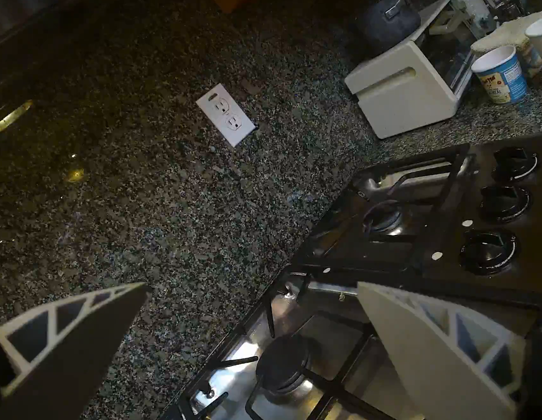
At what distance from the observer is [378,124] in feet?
2.50

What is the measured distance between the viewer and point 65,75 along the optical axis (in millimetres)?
450

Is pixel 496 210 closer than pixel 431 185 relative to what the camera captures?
Yes

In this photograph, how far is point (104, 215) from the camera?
473 millimetres

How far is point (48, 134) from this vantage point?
435 millimetres

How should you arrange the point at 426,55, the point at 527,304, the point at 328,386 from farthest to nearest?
the point at 426,55, the point at 328,386, the point at 527,304

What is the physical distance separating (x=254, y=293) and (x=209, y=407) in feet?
0.76

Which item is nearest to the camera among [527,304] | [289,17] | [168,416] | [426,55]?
[527,304]

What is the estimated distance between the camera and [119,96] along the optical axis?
1.620ft

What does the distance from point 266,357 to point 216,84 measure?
19.24 inches

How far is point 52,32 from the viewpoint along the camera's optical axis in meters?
0.43

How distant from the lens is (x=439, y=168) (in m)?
0.49

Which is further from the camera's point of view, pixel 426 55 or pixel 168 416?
pixel 426 55

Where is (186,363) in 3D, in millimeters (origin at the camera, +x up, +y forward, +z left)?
(-272, 524, 146)

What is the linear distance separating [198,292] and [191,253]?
0.237 ft

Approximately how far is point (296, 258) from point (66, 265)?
0.38 metres

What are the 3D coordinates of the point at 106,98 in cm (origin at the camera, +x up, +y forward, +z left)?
(18.8, 48.3, 27.5)

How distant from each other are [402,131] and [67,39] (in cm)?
72.2

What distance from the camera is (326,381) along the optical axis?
319 millimetres

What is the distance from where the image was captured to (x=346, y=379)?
31.0 centimetres

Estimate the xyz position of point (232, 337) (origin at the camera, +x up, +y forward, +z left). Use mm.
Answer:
(-210, 498, 62)

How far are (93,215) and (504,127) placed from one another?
0.69 meters
